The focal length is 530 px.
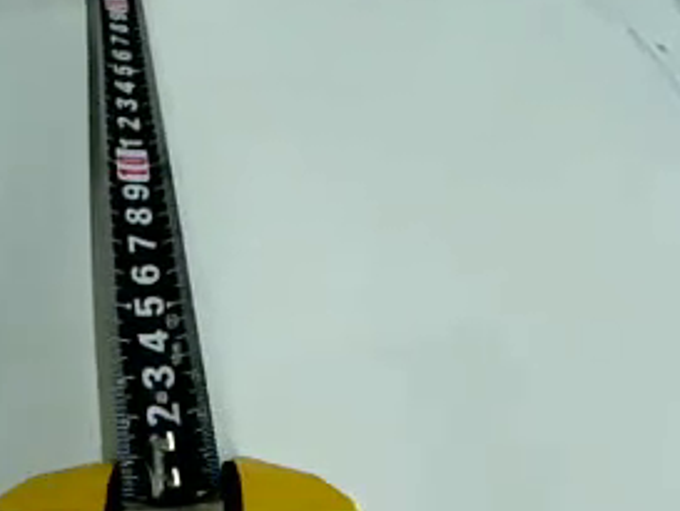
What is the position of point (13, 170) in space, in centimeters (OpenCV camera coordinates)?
(-10.7, -2.7, 14.9)

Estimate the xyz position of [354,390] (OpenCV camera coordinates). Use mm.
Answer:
(6, 38, 148)

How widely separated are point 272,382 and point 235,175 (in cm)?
6.9

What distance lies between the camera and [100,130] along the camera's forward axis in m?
0.163

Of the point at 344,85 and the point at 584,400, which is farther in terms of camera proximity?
the point at 344,85

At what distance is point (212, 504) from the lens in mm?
121

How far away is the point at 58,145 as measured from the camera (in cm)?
15.8

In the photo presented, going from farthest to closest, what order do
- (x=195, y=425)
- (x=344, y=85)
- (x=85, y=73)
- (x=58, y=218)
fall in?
(x=344, y=85)
(x=85, y=73)
(x=58, y=218)
(x=195, y=425)

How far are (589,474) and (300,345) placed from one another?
0.111m

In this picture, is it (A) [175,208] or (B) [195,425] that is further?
(A) [175,208]

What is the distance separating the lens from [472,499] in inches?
5.57

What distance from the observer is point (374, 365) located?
0.153m

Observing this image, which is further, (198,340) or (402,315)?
(402,315)

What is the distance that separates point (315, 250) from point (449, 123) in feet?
0.283

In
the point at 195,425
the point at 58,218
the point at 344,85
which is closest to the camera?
the point at 195,425

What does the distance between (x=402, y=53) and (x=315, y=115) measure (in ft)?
0.205

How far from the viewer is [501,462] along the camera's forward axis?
149 millimetres

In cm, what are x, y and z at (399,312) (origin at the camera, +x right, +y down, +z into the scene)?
(1.9, 1.8, 16.3)

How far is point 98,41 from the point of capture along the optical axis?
18.7cm

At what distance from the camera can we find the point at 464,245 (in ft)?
0.595

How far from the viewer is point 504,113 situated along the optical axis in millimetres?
223

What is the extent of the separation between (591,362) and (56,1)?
0.267m

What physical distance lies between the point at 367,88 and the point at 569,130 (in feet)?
0.338
